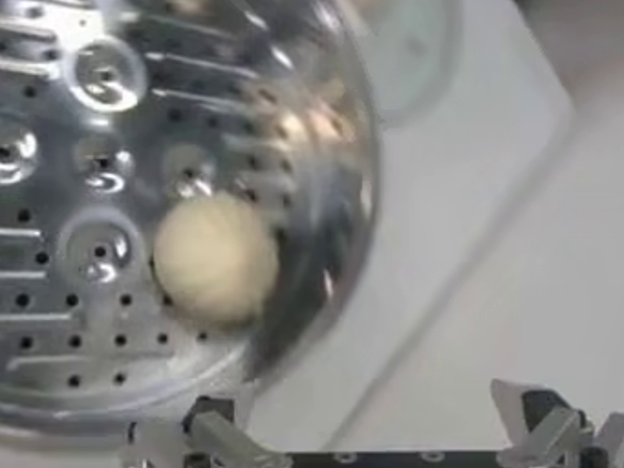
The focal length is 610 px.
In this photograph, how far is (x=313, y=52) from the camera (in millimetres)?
374

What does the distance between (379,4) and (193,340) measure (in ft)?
1.185

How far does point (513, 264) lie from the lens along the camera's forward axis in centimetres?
66.7

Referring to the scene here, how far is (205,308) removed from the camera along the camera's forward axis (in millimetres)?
335

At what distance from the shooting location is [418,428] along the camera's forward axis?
523mm

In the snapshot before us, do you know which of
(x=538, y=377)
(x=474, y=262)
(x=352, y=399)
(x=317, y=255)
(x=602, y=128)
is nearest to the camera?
(x=317, y=255)

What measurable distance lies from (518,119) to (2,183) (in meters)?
0.575

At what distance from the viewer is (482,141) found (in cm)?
68.1

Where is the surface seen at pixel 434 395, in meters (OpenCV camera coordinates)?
(0.114, 0.150, 0.547)

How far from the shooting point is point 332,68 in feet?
1.213

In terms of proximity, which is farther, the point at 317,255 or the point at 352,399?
the point at 352,399

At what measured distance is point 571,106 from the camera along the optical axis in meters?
0.763

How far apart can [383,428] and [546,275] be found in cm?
23.3

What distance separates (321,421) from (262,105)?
31.2 centimetres

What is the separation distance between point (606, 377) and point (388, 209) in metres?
0.262

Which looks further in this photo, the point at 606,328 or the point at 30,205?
the point at 606,328

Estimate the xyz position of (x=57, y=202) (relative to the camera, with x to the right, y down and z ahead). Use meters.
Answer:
(-0.137, -0.017, 0.334)

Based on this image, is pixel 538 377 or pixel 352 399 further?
pixel 352 399

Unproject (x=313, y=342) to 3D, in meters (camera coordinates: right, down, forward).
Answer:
(0.001, 0.060, 0.330)

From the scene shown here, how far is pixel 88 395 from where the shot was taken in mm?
328

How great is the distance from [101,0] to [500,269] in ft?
1.610

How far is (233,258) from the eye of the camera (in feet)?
1.098

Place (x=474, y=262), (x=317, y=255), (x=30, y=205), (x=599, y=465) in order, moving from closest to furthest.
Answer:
(x=599, y=465) < (x=30, y=205) < (x=317, y=255) < (x=474, y=262)
